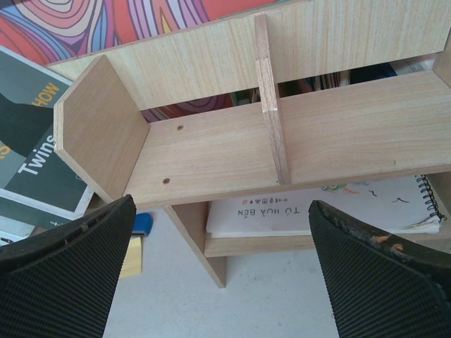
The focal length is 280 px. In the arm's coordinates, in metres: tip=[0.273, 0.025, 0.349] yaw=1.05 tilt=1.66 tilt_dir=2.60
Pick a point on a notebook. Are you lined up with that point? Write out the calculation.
Notebook: at (359, 204)
Where the gripper would land, going straight down: (254, 282)
Gap right in the image: about 0.126 m
Gap up in the image: about 0.129 m
Image right, in the arm's axes = (cos(yaw), sin(yaw)) = (cos(1.05), sin(1.05)) = (0.498, 0.867)
Image up, in the arm's axes = (-sin(yaw), cos(yaw)) = (-0.867, 0.498)
Move = gap right * image right + gap up * image up = 0.126 * (0.498, 0.867) + 0.129 * (-0.867, 0.498) = (-0.049, 0.173) m
Goal = tip + move = (0.273, 0.025) + (-0.049, 0.173) = (0.224, 0.198) m
Distance to move = sqrt((-0.049)^2 + 0.173^2) = 0.180 m
Lined up (within 0.02 m)? 0.180 >= 0.02, so no
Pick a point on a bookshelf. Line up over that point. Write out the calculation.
Bookshelf: at (211, 158)
Where the gripper would land, going straight down: (254, 282)
Gap right in the image: about -0.038 m
Gap up in the image: about 0.142 m
Image right, in the arm's axes = (cos(yaw), sin(yaw)) = (cos(1.05), sin(1.05)) = (0.498, 0.867)
Image up, in the arm's axes = (-sin(yaw), cos(yaw)) = (-0.867, 0.498)
Move = gap right * image right + gap up * image up = -0.038 * (0.498, 0.867) + 0.142 * (-0.867, 0.498) = (-0.142, 0.038) m
Goal = tip + move = (0.273, 0.025) + (-0.142, 0.038) = (0.131, 0.063) m
Distance to move = sqrt((-0.142)^2 + 0.038^2) = 0.147 m
Lined up before moving (within 0.02 m)? 0.147 >= 0.02, so no
